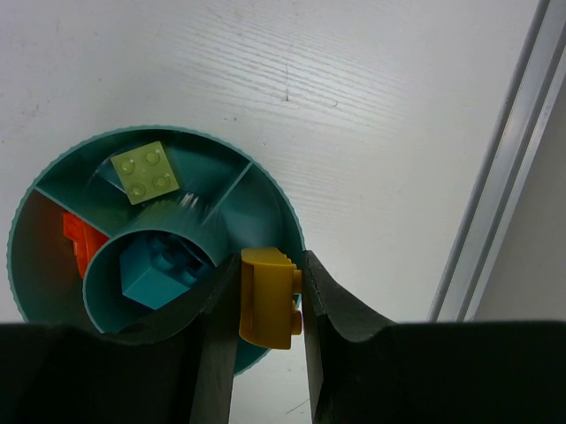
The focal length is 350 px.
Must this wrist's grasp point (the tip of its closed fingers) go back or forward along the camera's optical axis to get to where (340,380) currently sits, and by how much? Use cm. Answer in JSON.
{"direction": "back", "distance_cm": 9.6}

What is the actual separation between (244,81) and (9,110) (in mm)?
162

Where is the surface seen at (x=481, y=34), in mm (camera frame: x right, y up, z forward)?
(156, 142, 273)

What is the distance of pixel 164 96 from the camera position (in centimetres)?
24.9

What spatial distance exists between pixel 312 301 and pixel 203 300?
0.093 ft

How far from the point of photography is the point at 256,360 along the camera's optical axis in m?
0.199

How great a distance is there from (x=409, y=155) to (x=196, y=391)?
0.265 metres

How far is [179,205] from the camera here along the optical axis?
199 millimetres

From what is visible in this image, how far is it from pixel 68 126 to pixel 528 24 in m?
0.361

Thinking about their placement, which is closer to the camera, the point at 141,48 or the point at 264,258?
the point at 264,258

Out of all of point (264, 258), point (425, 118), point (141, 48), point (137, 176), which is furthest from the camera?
point (425, 118)

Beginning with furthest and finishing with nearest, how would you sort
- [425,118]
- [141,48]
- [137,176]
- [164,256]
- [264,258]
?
[425,118] → [141,48] → [137,176] → [164,256] → [264,258]

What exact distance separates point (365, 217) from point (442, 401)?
0.270m

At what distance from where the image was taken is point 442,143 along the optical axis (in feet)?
0.949

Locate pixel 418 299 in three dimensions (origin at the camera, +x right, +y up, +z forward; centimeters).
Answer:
(12.3, -7.8, 32.0)

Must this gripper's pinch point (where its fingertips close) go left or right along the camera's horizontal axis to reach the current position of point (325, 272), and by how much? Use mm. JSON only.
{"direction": "right", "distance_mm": 18}

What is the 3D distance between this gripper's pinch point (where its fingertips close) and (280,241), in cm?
7.8

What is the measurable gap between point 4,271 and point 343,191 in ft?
0.875

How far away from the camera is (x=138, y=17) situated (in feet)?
0.769

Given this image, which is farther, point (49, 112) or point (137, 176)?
point (49, 112)

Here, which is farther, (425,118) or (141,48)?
(425,118)

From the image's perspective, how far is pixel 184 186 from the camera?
0.236 metres

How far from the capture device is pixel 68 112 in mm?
241

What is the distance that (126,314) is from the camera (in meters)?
0.173

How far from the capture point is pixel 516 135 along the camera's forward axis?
12.43 inches

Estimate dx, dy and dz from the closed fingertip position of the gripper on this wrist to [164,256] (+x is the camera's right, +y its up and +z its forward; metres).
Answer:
(-0.052, -0.001, 0.018)

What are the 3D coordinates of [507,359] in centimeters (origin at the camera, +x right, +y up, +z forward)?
(2.0, -1.3, 3.1)
